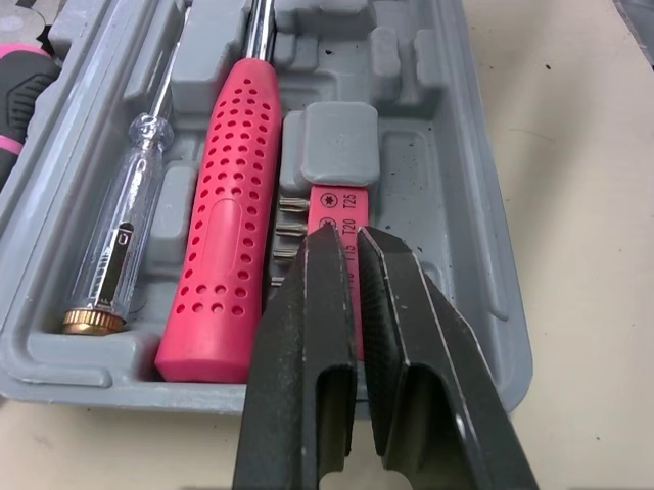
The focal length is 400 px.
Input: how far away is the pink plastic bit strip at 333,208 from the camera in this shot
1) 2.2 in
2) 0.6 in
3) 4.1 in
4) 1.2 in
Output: 3
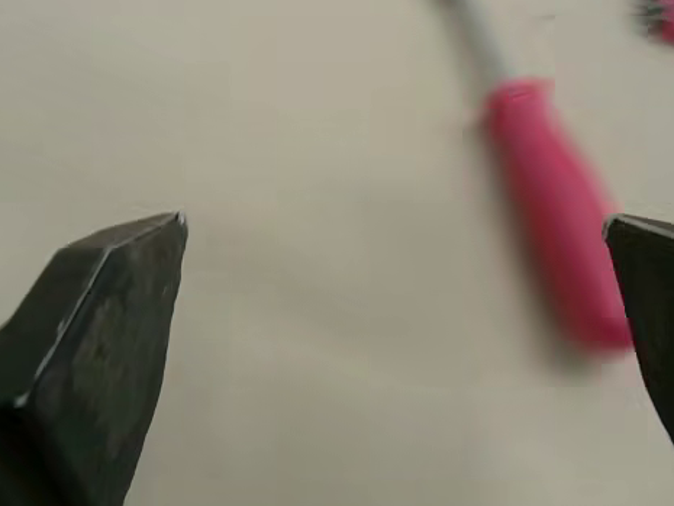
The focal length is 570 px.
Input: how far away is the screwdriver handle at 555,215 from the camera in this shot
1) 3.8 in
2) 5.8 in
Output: 2
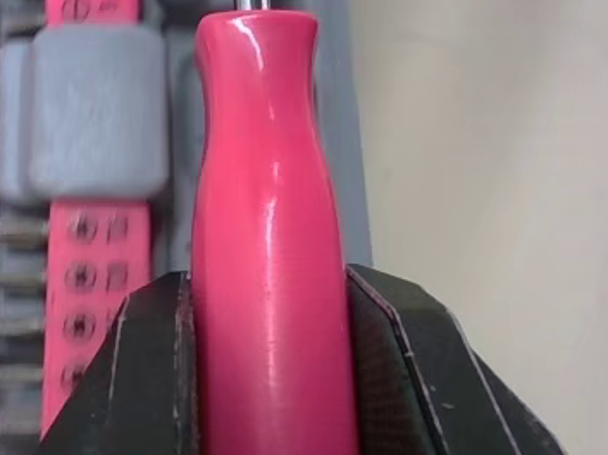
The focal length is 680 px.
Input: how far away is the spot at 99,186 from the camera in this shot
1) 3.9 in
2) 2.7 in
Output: 1
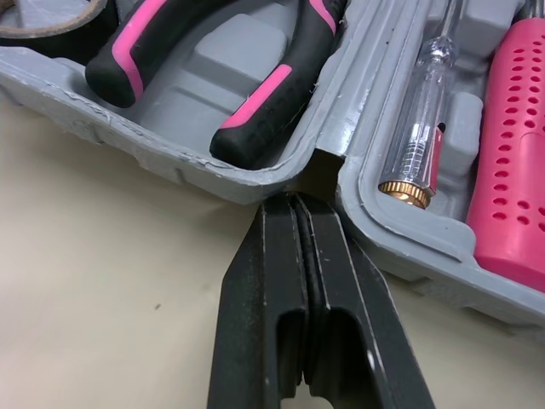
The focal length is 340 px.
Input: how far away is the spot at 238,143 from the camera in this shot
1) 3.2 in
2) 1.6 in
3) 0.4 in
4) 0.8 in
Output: 1
